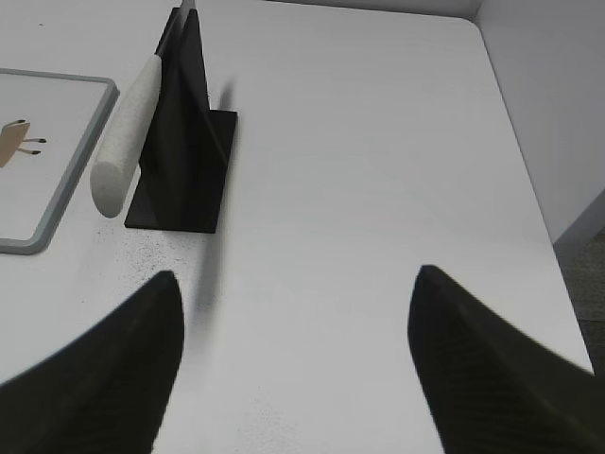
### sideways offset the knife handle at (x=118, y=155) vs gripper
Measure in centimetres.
Left by 9.8 centimetres.

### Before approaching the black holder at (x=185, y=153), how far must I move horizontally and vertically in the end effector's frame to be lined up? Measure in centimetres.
Left by 9.3 centimetres, down by 4.9 centimetres.

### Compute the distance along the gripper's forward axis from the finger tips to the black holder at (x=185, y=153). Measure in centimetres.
28.7 centimetres.

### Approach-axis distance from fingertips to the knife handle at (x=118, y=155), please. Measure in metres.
0.152 metres.

